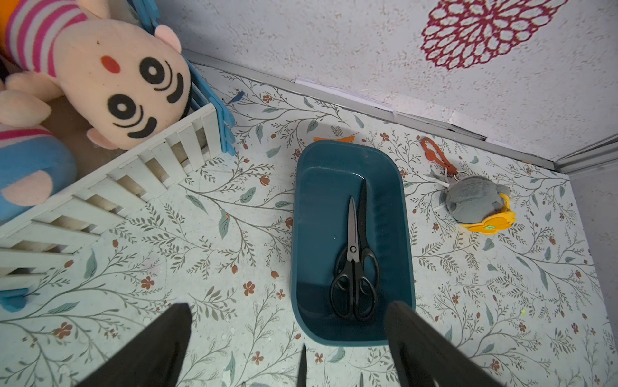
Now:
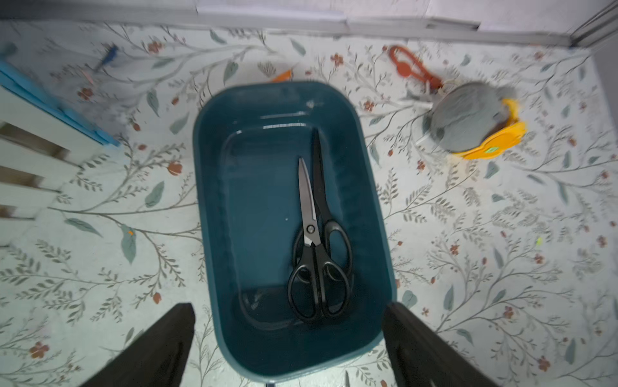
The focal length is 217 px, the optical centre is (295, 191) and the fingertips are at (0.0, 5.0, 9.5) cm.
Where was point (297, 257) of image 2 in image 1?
[338, 268]
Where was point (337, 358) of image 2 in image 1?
[361, 341]
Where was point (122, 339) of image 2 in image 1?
[204, 293]
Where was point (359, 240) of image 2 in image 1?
[387, 267]
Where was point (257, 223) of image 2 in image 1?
[314, 235]
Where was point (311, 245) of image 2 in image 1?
[351, 261]
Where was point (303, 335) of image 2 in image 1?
[335, 326]
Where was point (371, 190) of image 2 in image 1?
[405, 233]
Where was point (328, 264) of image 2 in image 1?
[362, 278]
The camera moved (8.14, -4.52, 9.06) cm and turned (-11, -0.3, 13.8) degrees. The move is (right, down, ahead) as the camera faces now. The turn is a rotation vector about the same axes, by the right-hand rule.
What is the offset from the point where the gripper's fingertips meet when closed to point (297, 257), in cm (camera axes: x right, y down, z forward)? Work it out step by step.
Same point in image 1: (338, 268)
Lens distortion: small
With the camera's turn undone = (338, 268) rotated by (11, 0.3, -13.8) degrees = (349, 212)
Shift in x = 349 - 297 = 52 px
Pixels from centre = 349 - 295 = 54 px
Depth = (focal length * move right - pixels from centre * move ahead) / shift = (217 * 8.14 - 54 * 9.06) / 52 = (1766.38 - 489.24) / 52 = 1277.14 / 52 = 24.6 cm
Right of the camera ≈ 0.2 cm
Down from the camera ≈ 7.0 cm
From the fingertips = (right, down, depth) - fingertips = (0.2, 7.0, 24.6) - (0.0, 5.0, 9.5) = (0.2, 2.0, 15.1) cm
Would closing now pinch that exact spot? no
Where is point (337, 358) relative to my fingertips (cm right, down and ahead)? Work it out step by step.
Same point in image 1: (361, 341)
Lens distortion: small
With the camera's turn undone = (361, 341) rotated by (11, 0.3, -13.8) degrees = (382, 269)
Shift in y = 269 - 358 = -89 px
Pixels from centre = 269 - 191 = 78 px
Depth = (focal length * move down - pixels from centre * move ahead) / shift = (217 * (-4.52) - 78 * 9.06) / (-89) = (-980.84 - 706.68) / (-89) = -1687.52 / (-89) = 19.0 cm
Right of the camera ≈ 3.8 cm
Down from the camera ≈ 13.7 cm
From the fingertips = (right, down, depth) - fingertips = (3.8, 13.7, 19.0) - (0.0, 5.0, 9.5) = (3.8, 8.7, 9.5) cm
Would closing now pinch that exact spot? no
